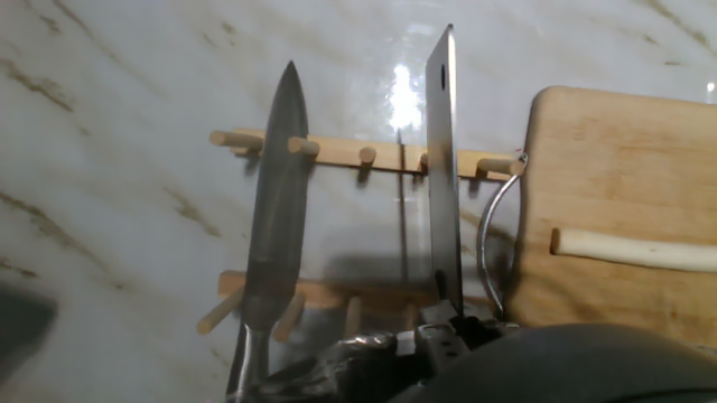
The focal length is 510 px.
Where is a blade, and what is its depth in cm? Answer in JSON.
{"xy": [280, 207], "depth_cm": 36.7}
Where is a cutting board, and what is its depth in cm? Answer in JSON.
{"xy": [621, 178], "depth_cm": 37.6}
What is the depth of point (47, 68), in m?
0.395
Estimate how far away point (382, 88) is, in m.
0.392
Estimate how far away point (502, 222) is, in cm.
39.7
